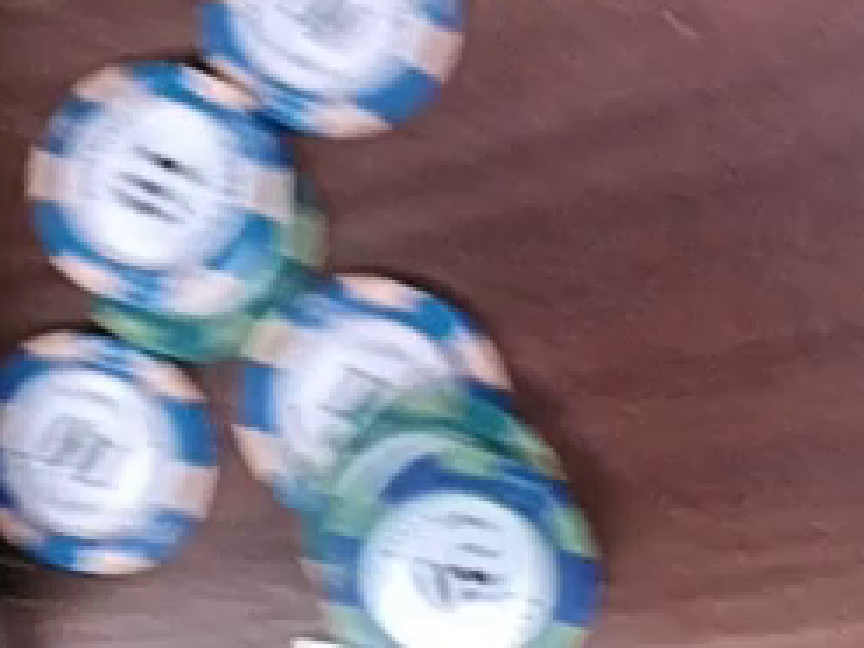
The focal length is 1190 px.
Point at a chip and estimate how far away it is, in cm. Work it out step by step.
Pixel: (92, 436)
Opposite edges: (92, 334), (92, 572)
Size in the image = 572 - 334 = 238 px
Physical size ≈ 3.9 cm
Depth = focal length * physical size / size in the image = 1190 * 3.9 / 238 = 19.5 cm
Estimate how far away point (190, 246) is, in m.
0.188
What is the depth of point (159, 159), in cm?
18.9
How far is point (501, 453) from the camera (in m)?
0.177
